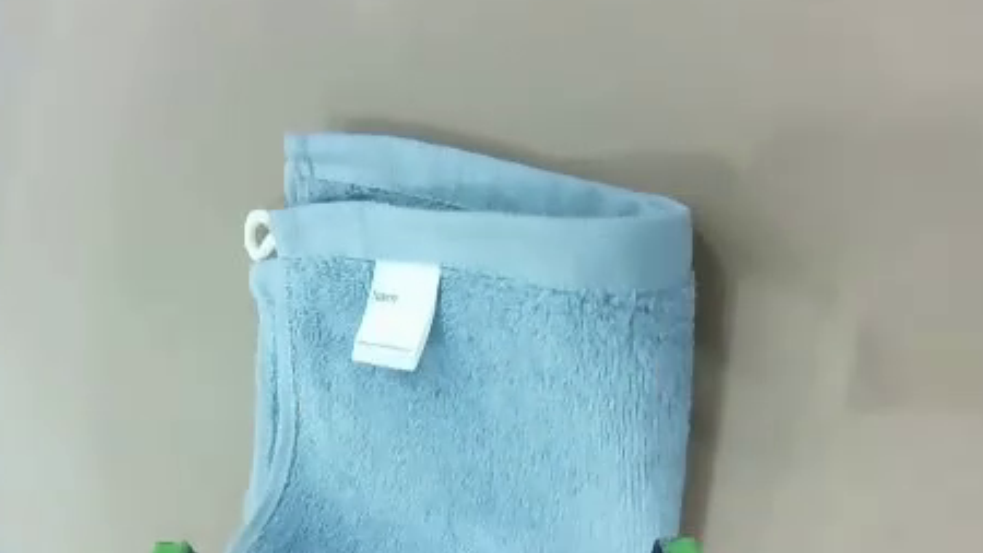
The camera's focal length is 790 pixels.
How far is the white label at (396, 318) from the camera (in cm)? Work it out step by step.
Actual size ≈ 3.4 cm
Edge pixels: (383, 366), (412, 263)
Size in pixels = √((412 − 383)² + (366 − 263)²) = 107 px
Depth = focal length × actual size ÷ size in pixels = 790 × 3.4 ÷ 107 = 25.1 cm
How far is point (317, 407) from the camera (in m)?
0.286
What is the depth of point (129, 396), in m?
0.413
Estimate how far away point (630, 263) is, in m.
0.192
